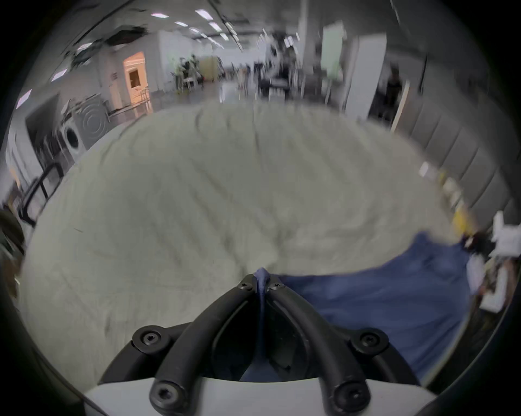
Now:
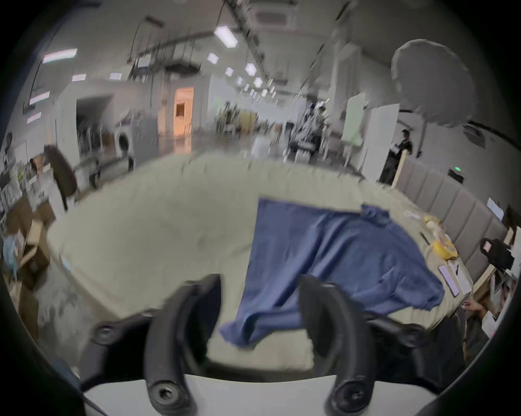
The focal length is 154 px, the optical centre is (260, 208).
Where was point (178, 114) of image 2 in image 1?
[132, 83]
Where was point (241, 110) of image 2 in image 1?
[200, 59]
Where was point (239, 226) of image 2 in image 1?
[143, 268]
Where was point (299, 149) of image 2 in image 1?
[271, 87]
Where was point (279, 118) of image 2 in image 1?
[245, 60]
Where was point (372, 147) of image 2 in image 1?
[356, 82]
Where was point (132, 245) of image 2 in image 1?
out of view
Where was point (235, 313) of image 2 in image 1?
out of view
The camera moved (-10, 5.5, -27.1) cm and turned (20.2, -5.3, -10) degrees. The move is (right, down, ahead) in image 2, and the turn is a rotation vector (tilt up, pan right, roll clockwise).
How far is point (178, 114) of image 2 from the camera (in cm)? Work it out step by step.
Same point in image 1: (132, 83)
Lens distortion: too large to triangulate
Depth by eye ≈ 570.2 cm
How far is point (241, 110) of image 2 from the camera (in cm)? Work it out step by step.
Same point in image 1: (200, 59)
Lens distortion: too large to triangulate
Depth by eye ≈ 607.1 cm
